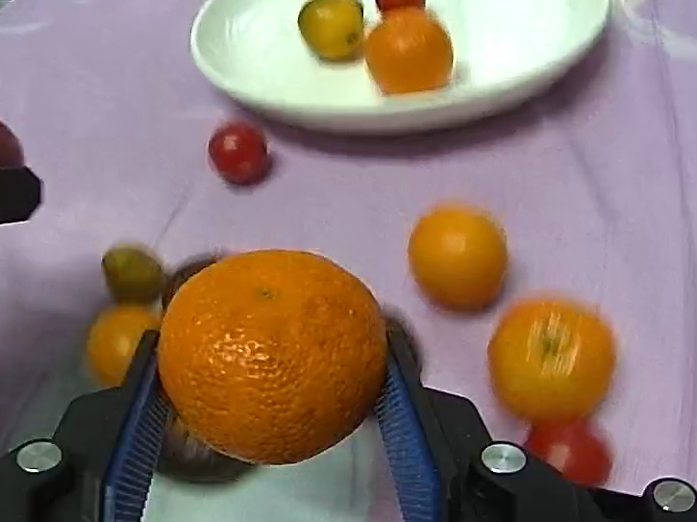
A grasp on the red cherry tomato at (240, 154) requires a jaw opening of about 2.9 centimetres.
For the large orange at (272, 345), the width is 4.1 centimetres.
Of the two, the white plate at (523, 2) and the red cherry tomato at (240, 154), the farther is the white plate.
The picture puts the large orange at (272, 345) at a depth of 9.7 centimetres.
